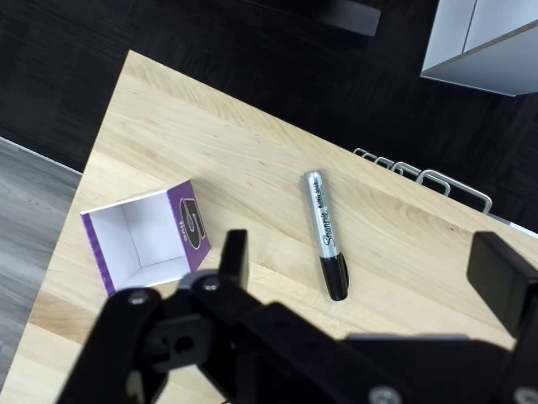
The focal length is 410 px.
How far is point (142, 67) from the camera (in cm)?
41.4
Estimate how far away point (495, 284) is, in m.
0.14
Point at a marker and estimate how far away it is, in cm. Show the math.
Location: (325, 224)
Edge pixels: (310, 172), (342, 299)
Size in the image = √((342 - 310)² + (299 - 172)²) = 131 px
True size ≈ 13.7 cm
Depth = focal length × true size / size in the image = 410 × 13.7 / 131 = 42.9 cm
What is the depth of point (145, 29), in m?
1.25
